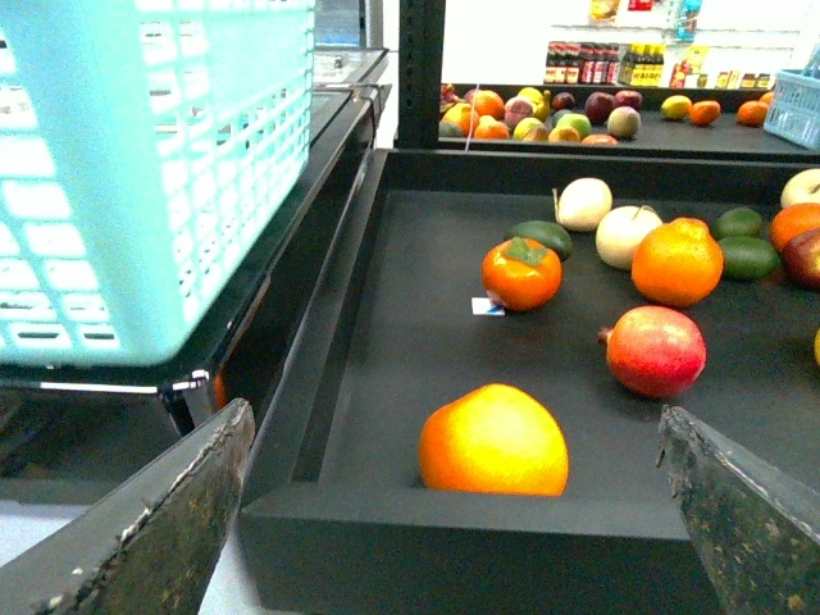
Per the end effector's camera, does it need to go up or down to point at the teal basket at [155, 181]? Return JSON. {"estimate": "up"}
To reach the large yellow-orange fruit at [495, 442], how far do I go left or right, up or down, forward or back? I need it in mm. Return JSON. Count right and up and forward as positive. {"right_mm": 44, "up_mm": -155, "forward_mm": 153}
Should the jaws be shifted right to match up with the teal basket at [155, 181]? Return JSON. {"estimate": false}
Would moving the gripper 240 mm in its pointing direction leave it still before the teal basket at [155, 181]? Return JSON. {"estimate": false}
